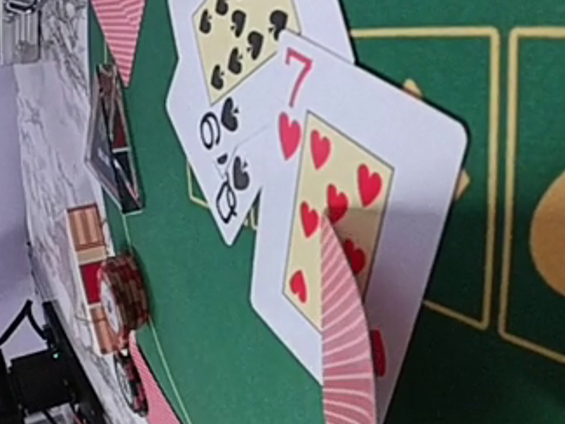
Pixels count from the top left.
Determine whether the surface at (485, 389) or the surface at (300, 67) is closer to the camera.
The surface at (485, 389).
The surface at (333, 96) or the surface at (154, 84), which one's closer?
The surface at (333, 96).
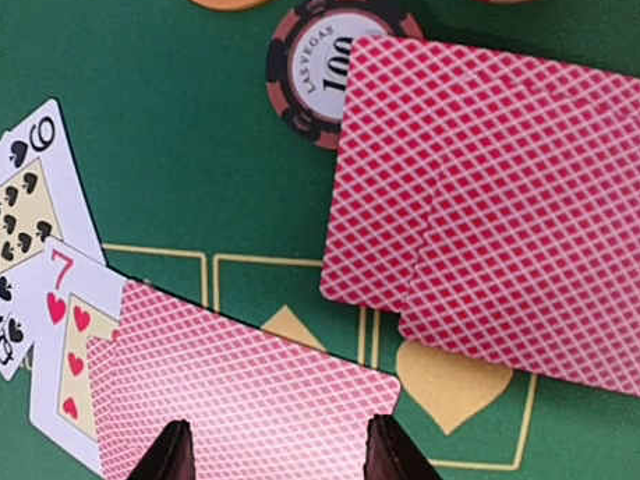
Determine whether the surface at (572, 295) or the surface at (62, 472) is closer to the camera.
The surface at (572, 295).
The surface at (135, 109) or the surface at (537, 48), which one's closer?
The surface at (537, 48).
